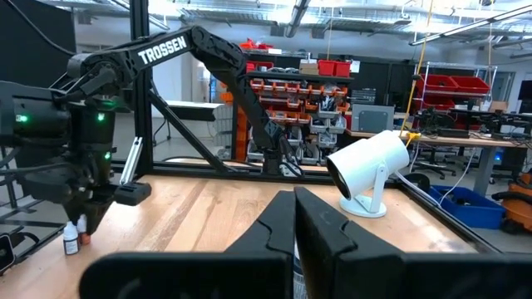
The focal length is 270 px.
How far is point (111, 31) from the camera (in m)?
4.34
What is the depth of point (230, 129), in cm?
279.6
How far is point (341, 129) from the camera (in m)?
2.26
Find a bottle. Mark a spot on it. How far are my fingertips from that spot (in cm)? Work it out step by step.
Where the fingertips would meet: pixel (293, 196), depth ~ 10.9 cm
Bottle: pixel (71, 243), depth ~ 39.8 cm
Forward = object depth - fingertip depth = 39.8 - 10.9 = 28.9 cm
Right of the fingertips ~ -30.2 cm
Down from the fingertips ~ 12.0 cm
Distance = sqrt(forward**2 + right**2 + down**2) = sqrt(28.9**2 + (-30.2)**2 + 12.0**2) = 43.5 cm
